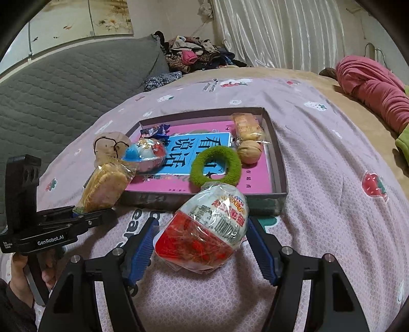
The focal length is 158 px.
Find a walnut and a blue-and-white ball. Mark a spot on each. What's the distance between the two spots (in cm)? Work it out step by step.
Walnut: at (249, 150), depth ≈ 19.8 cm
Blue-and-white ball: at (145, 153), depth ≈ 21.5 cm
Difference in the image plane ≈ 14.3 cm
Depth difference = 21.5 - 19.8 = 1.7 cm
Straight-line distance = √(difference in the image plane² + depth difference²) = √(14.3² + 1.7²) = 14.4 cm
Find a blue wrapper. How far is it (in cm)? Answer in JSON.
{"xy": [155, 132], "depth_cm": 29.6}
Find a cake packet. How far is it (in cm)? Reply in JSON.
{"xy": [246, 126], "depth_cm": 24.1}
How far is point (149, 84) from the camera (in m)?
1.011
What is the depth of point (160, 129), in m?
0.301
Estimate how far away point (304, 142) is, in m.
0.221
